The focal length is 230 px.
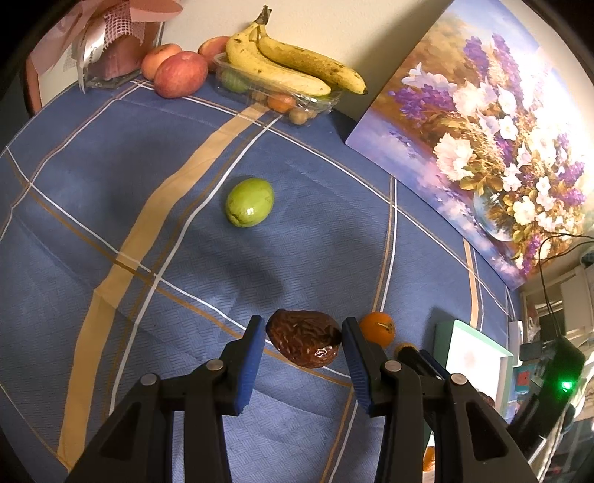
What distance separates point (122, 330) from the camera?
0.412 ft

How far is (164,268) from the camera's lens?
155mm

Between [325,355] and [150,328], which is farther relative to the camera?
[150,328]

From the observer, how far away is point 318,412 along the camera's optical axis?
0.162 metres

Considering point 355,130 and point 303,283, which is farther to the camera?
point 355,130

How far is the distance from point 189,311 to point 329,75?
1.057 feet

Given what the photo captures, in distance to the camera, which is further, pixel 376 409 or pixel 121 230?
pixel 121 230

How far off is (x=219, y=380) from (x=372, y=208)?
10.00 inches

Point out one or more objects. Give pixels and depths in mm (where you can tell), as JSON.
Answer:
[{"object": "green fruit", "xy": [250, 201], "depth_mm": 175}, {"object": "green light", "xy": [567, 385]}, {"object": "leaning flower painting", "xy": [483, 122]}, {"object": "back stand red apples", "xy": [181, 75]}, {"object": "wrinkled brown date", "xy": [304, 343], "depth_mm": 114}]

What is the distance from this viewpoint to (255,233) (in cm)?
19.6

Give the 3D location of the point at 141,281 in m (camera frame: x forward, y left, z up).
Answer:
(0.144, 0.122, -0.015)

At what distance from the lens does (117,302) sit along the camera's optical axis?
0.130 meters

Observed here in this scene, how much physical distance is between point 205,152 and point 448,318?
365 millimetres

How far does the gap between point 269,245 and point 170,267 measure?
86 mm

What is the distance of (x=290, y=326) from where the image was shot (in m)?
0.119

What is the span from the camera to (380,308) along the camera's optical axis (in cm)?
22.1

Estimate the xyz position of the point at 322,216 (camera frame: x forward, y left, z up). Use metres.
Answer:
(0.231, -0.023, 0.046)

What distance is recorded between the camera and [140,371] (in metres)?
0.121
